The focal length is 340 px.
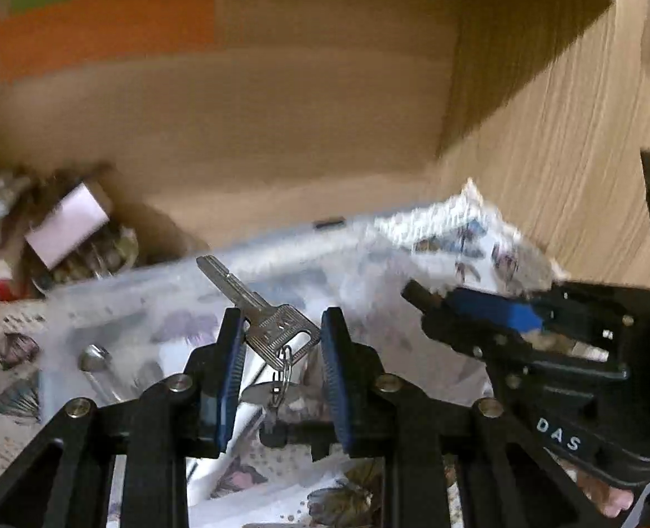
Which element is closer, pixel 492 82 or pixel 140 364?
pixel 140 364

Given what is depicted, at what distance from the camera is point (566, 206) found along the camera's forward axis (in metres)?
0.311

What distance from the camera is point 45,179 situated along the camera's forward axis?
0.772 ft

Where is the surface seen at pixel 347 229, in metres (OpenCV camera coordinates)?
(0.025, -0.038, 0.378)

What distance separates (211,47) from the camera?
0.250 m

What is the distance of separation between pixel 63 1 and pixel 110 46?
0.067 metres

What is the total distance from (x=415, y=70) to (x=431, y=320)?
0.338 m

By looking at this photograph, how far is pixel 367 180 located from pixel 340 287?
17.9 cm

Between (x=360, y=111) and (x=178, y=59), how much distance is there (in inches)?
8.47

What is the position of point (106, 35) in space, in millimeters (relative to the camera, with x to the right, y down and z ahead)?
(-179, -189, 194)

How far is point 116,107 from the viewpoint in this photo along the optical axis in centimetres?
23.9

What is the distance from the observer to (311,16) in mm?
273

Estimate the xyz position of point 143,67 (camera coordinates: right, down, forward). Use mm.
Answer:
(-155, -170, 230)

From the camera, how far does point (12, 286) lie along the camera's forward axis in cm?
18.0

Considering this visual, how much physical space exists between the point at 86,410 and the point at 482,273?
0.391m

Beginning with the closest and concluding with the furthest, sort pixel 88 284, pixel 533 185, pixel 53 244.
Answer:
pixel 88 284 < pixel 53 244 < pixel 533 185

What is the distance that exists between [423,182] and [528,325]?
1.234 ft

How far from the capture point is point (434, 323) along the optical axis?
16.8cm

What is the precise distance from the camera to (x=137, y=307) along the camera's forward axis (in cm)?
25.8

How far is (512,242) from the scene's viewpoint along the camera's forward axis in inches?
14.89

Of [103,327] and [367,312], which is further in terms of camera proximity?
[367,312]

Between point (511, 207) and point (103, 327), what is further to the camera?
point (511, 207)

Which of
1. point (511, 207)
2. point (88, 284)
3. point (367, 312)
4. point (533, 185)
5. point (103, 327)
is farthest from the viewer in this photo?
point (511, 207)
